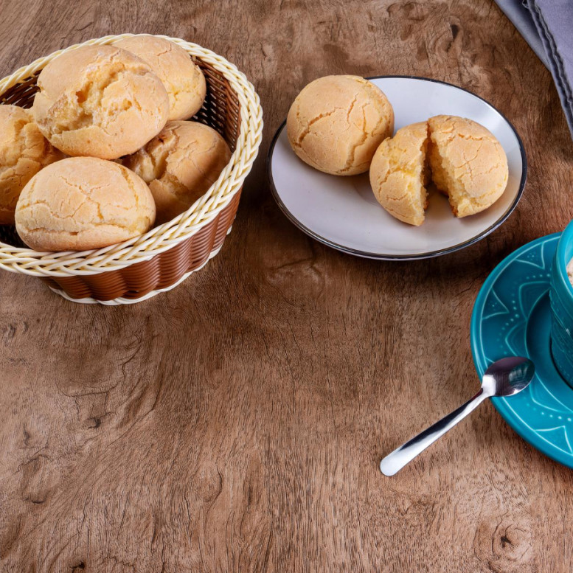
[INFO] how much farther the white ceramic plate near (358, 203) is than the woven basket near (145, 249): 89 millimetres
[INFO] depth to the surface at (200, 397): 455 millimetres
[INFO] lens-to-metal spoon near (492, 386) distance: 421 millimetres
